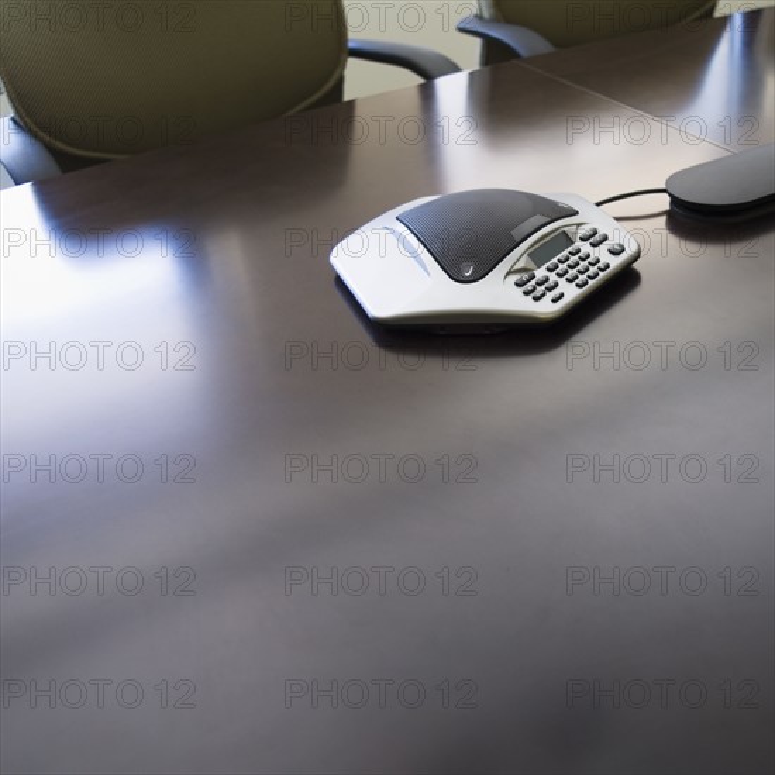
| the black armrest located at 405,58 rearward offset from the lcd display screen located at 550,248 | 2.6 feet |
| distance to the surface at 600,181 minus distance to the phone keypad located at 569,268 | 0.7 feet |
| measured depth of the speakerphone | 4.5 feet |
